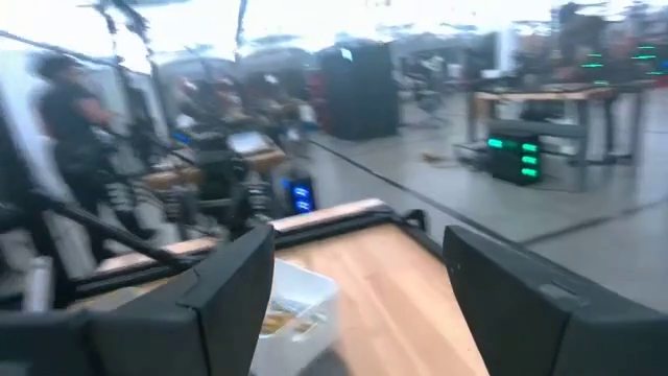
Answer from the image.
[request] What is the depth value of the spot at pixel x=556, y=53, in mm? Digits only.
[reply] 3290
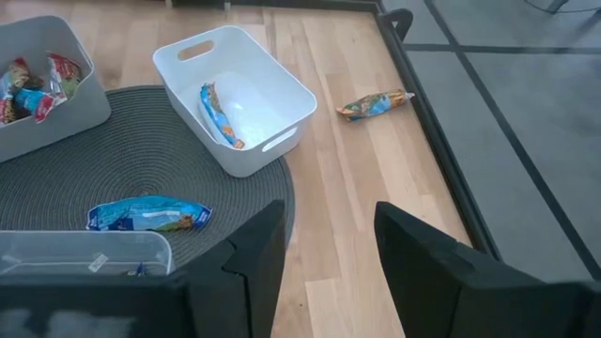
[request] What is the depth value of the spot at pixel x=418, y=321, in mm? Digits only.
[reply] 73
